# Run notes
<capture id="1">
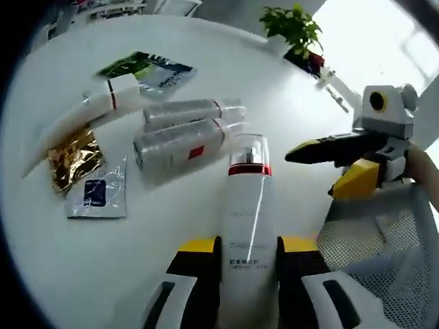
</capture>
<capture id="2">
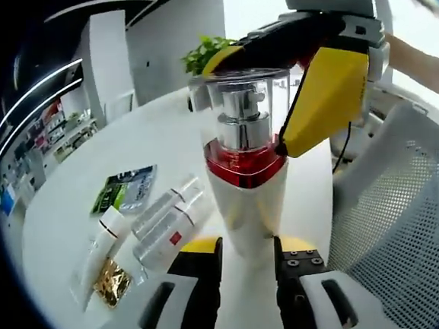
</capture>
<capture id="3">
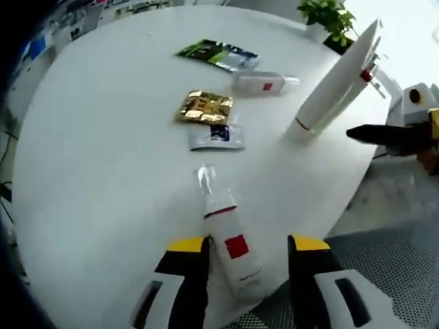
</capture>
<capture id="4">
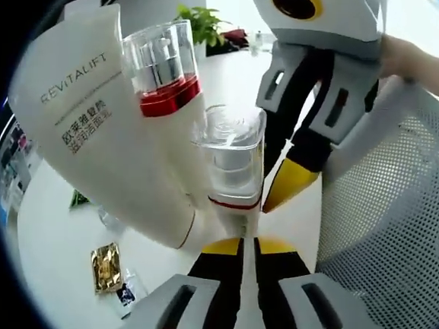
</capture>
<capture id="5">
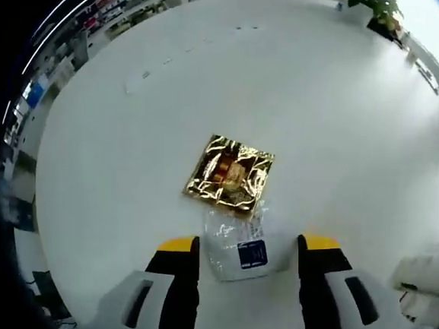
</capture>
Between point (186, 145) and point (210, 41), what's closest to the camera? point (186, 145)
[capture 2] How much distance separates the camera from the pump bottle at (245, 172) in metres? about 0.077 m
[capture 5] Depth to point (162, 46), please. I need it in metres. about 0.252 m
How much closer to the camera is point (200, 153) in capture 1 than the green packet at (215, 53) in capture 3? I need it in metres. 0.116 m
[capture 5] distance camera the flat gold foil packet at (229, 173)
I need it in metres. about 0.138 m
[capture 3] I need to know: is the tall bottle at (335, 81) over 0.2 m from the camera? no
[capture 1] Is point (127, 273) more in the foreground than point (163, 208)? yes
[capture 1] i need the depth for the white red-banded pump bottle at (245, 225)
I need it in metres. about 0.094 m
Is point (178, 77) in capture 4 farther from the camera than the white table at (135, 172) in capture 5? no
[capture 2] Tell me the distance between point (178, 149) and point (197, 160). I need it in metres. about 0.078 m
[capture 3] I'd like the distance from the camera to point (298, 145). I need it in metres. about 0.196 m
